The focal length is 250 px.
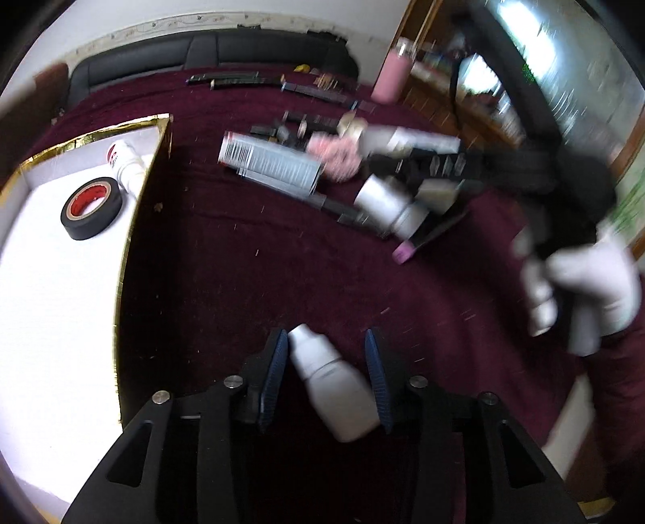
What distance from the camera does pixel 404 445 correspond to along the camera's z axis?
0.113m

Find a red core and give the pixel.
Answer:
[91, 208]

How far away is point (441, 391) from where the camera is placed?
67mm

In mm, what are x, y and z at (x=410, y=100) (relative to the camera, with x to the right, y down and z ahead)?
(471, -927, 1034)

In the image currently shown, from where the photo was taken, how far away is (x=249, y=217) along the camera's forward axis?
175 mm

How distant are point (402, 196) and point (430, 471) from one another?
0.193m

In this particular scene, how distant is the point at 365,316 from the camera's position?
0.156 meters

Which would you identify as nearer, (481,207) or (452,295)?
(452,295)

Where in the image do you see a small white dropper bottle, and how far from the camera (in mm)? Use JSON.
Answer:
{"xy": [333, 383], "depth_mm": 92}

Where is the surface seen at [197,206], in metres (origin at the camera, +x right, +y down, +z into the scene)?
(-0.097, -0.051, 0.169)

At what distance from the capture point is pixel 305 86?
419mm

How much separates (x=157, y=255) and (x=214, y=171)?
0.328 feet

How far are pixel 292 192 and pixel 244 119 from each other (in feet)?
0.561

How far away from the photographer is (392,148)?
8.26 inches

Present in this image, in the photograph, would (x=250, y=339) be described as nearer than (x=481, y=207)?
Yes

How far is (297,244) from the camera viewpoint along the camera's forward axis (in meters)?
0.173

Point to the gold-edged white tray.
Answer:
(61,290)

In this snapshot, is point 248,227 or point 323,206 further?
point 323,206

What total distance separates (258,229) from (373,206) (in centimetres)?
9.0

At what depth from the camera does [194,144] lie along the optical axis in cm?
21.3
